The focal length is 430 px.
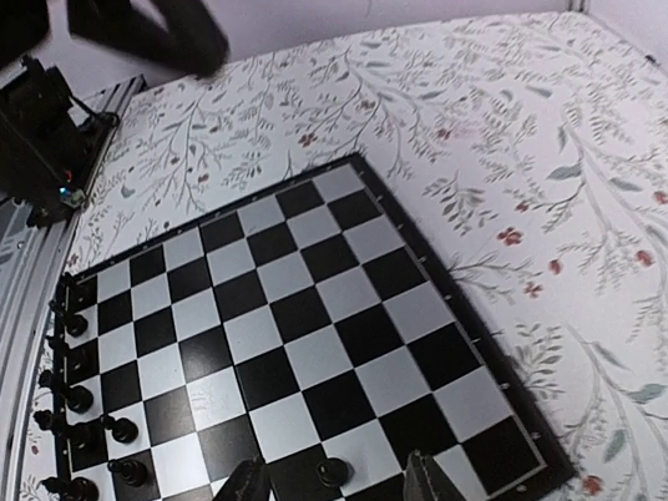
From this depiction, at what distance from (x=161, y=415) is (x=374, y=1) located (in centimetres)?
59.6

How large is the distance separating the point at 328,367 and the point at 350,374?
0.013 m

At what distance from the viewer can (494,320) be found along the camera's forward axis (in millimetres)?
246

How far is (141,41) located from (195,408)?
19.4 cm

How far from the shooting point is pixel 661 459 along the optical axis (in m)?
0.168

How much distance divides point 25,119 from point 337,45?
391 millimetres

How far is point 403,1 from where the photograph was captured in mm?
561

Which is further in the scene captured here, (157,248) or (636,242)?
(157,248)

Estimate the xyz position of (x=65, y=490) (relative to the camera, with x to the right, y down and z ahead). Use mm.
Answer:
(-151, 134, 179)

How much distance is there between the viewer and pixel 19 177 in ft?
0.229

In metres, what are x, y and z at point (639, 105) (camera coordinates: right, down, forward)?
(0.327, -0.156, 0.355)

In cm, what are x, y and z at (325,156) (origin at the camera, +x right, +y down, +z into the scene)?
(-0.7, -8.3, 37.0)

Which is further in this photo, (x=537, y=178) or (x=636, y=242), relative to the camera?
(x=537, y=178)

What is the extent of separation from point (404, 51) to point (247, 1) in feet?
0.807

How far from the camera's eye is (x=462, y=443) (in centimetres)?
19.0

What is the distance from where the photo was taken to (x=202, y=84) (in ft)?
1.702

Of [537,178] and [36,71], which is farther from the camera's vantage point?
[36,71]

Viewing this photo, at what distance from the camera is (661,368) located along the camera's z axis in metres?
0.200

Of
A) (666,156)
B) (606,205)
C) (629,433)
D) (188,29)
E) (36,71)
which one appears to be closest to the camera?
(188,29)

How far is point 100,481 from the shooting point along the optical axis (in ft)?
0.657

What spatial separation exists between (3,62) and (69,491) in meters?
0.219

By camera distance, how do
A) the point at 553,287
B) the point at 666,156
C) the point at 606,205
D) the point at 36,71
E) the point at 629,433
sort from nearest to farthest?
the point at 629,433 < the point at 553,287 < the point at 606,205 < the point at 666,156 < the point at 36,71

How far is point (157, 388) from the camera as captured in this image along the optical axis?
0.236 meters
